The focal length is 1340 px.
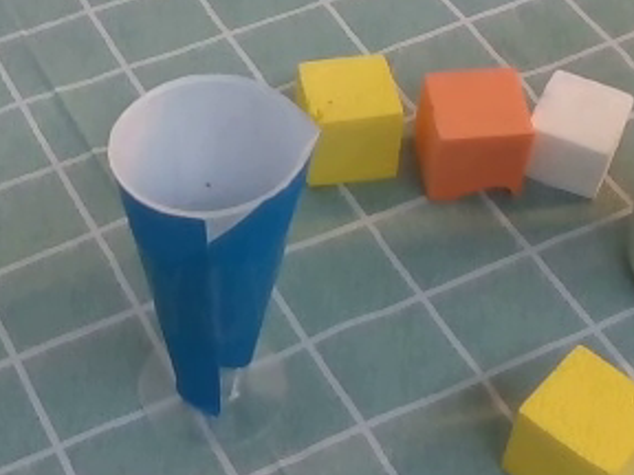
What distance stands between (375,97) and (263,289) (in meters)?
0.134

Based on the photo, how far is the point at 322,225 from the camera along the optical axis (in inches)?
20.06

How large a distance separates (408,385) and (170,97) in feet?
0.479

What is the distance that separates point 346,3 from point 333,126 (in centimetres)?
11.5

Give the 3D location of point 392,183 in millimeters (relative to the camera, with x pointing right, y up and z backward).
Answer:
(30, 21, -525)

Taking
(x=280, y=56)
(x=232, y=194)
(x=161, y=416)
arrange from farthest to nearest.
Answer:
(x=280, y=56)
(x=161, y=416)
(x=232, y=194)

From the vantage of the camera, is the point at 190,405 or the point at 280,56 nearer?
the point at 190,405

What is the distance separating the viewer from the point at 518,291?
0.494 m

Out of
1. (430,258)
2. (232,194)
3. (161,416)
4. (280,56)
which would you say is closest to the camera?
(232,194)

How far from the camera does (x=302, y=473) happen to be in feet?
1.443

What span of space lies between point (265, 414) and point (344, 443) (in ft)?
0.094

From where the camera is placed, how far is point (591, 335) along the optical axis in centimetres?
48.4

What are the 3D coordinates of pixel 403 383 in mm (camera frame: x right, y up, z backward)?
(30, -51, -465)

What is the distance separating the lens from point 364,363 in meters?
0.469

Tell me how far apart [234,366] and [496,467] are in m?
0.094

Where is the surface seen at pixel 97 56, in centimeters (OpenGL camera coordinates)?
(-9.2, 7.7, -56.3)

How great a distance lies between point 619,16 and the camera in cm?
59.8

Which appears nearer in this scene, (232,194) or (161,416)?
(232,194)

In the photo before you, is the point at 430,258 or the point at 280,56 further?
the point at 280,56

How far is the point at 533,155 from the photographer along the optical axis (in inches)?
20.40

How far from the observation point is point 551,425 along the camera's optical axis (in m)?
0.417

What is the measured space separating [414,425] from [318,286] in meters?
0.067

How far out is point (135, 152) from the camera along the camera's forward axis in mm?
371
